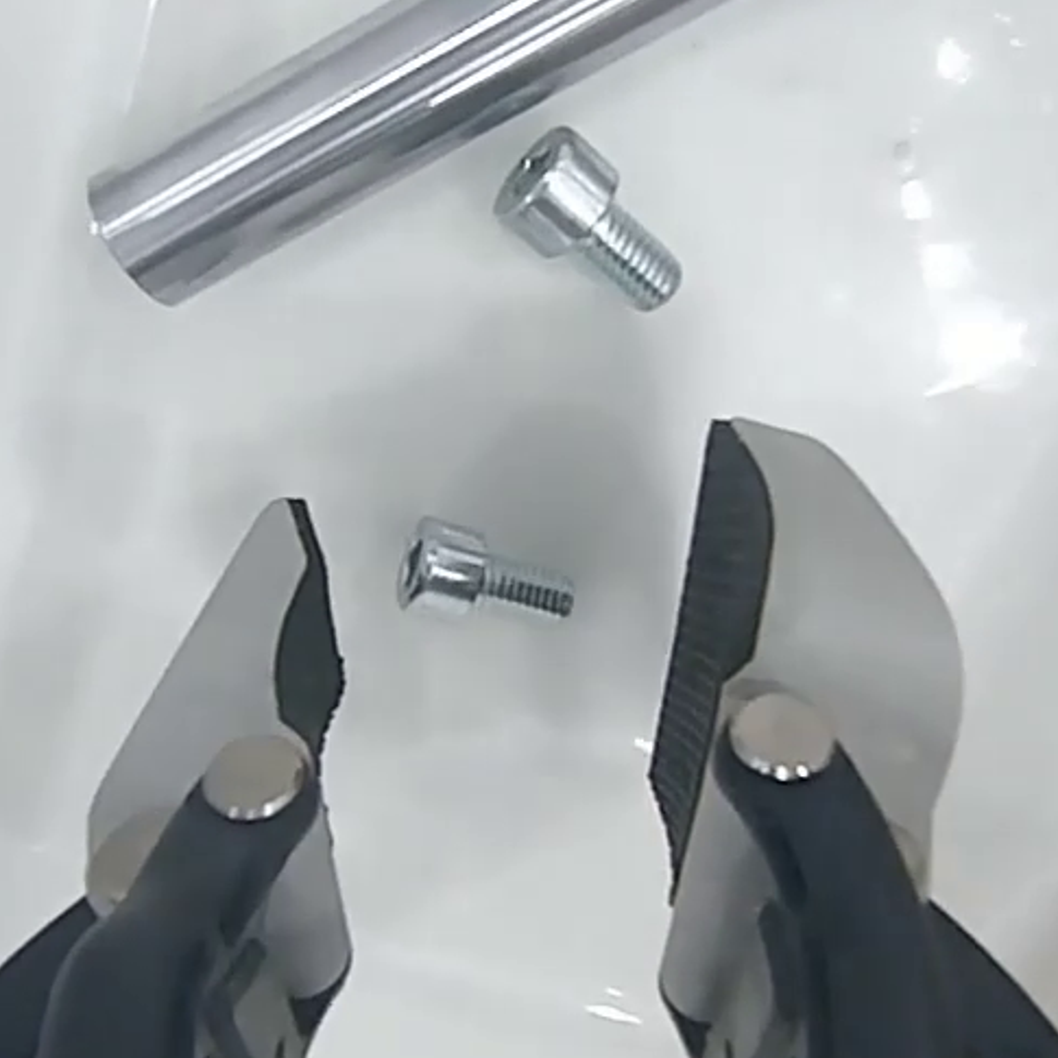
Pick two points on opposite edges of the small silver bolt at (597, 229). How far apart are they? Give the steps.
Real span ≈ 2.6 cm
Edge pixels: (519, 160), (673, 296)
Span in the image = √((673 − 519)² + (296 − 160)²) = 205 px
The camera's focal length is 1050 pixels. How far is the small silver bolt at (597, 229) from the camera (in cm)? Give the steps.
Depth = focal length × real span / span in the image = 1050 × 2.6 / 205 = 13.3 cm
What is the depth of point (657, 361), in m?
0.140
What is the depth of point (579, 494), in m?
0.147
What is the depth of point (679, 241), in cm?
13.4
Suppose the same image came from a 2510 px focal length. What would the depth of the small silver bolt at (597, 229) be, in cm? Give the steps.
Depth = focal length × real span / span in the image = 2510 × 2.6 / 205 = 31.8 cm
